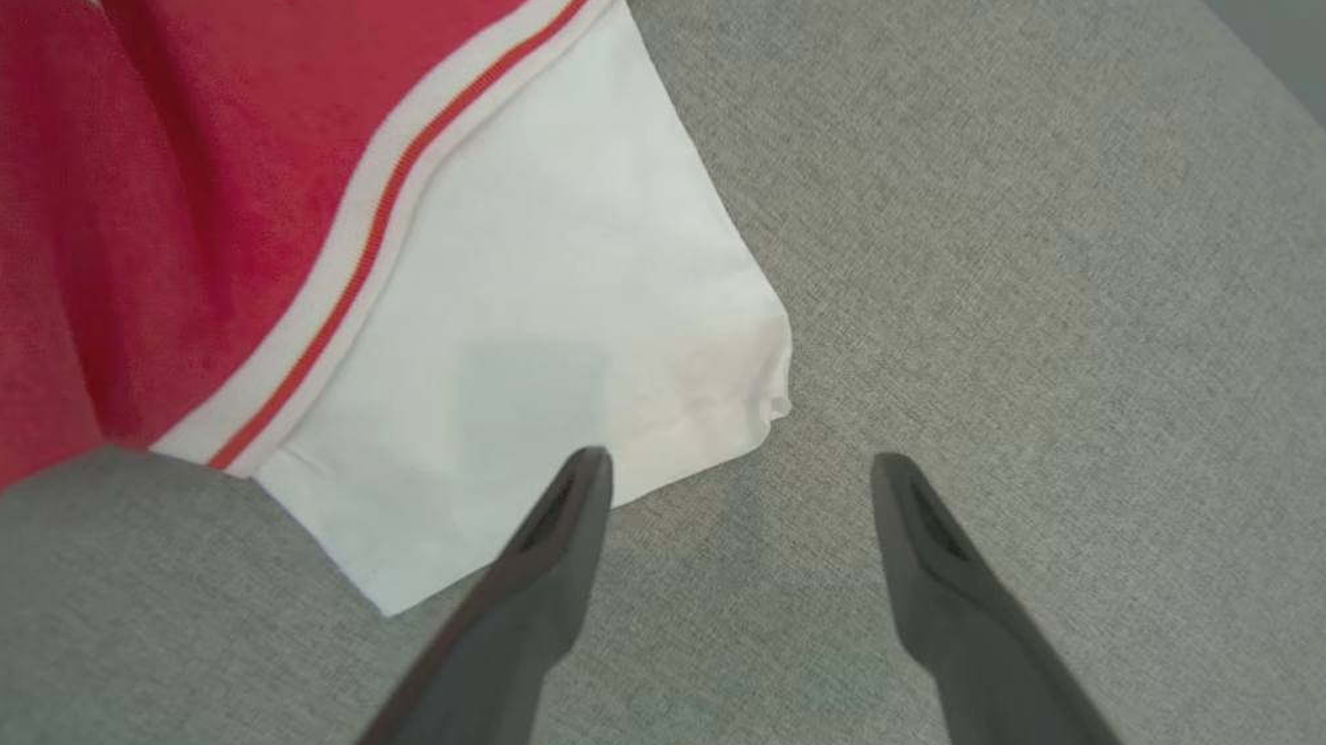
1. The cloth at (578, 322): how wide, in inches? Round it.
Just about 4 in.
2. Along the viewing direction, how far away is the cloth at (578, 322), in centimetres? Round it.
17 cm or so.
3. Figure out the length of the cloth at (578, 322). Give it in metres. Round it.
It's about 0.14 m long.
